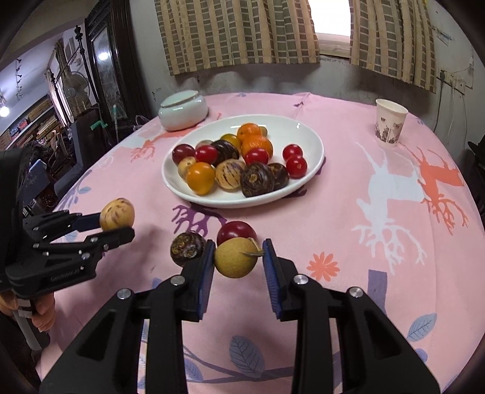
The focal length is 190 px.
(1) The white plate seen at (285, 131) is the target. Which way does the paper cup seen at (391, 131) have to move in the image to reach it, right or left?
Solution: Left.
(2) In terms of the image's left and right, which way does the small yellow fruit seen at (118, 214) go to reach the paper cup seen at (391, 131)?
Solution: Right.
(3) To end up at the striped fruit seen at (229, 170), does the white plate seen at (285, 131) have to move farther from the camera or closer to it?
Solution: Closer.
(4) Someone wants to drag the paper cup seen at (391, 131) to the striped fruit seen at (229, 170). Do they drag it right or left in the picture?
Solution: Left.
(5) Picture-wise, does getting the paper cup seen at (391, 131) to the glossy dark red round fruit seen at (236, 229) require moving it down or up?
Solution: Down.
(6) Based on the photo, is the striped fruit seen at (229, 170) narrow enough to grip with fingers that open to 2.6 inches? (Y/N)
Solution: Y.
